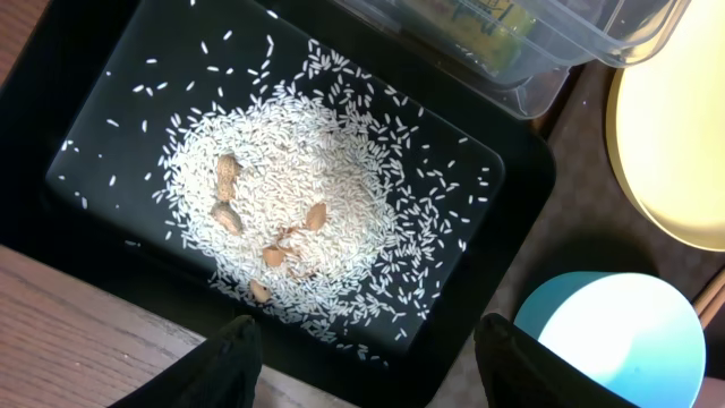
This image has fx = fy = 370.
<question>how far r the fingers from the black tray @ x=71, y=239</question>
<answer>20.2 cm.</answer>
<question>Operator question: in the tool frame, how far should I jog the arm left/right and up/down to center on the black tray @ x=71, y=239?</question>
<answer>Left 16.7 cm, down 3.7 cm.</answer>
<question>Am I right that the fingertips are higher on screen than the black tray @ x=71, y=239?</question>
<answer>No.</answer>
